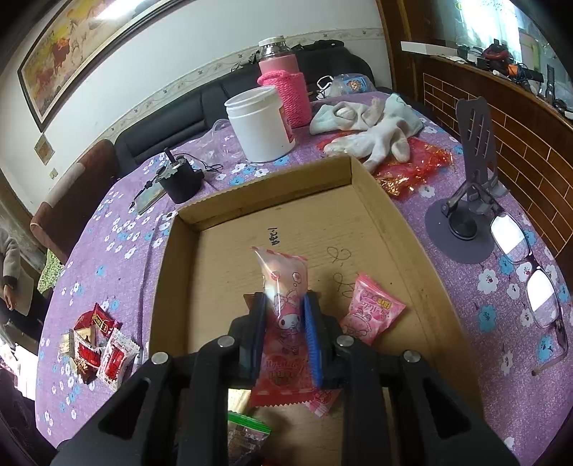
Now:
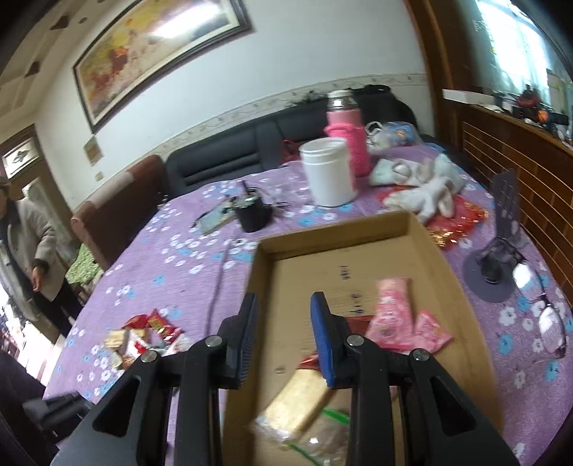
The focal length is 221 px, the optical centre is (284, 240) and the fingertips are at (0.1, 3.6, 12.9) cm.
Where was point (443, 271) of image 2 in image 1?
[396, 225]
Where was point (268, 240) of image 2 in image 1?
[187, 209]
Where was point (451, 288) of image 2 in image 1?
[409, 247]
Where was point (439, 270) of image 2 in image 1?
[392, 225]
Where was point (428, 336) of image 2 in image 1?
[370, 312]
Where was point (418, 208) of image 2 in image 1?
[365, 153]
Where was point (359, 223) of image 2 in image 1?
[288, 173]
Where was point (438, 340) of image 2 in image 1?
[387, 315]
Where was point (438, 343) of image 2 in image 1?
[387, 319]
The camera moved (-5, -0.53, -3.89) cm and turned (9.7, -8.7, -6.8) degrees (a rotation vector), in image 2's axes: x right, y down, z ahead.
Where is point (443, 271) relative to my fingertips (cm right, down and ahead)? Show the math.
Same point in image 1: (396, 225)
Lens distortion: too large to triangulate
Estimated depth ≈ 17.7 cm
Right of the camera ≈ 15.9 cm
Down from the camera ≈ 3.1 cm
Offset = (right, down, depth) - fingertips = (15.9, 3.1, 17.7) - (0.1, 3.6, 12.9) = (15.8, -0.5, 4.8) cm
If I closed now, would that point be between the fingertips? no
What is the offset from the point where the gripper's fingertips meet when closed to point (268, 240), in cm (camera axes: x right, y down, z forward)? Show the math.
Same point in image 1: (187, 209)
Lens distortion: too large to triangulate
Estimated depth ≈ 28.6 cm
Right of the camera = (x - centre x) · depth / focal length = (268 - 284) · 28.6 / 221 = -2.1 cm
Down from the camera = (y - centre y) · depth / focal length = (240 - 240) · 28.6 / 221 = 0.0 cm
Offset = (right, down, depth) - fingertips = (-2.1, 0.0, 28.6) - (0.1, 3.6, 12.9) = (-2.2, -3.6, 15.7) cm
If I closed now, would that point be between the fingertips? no
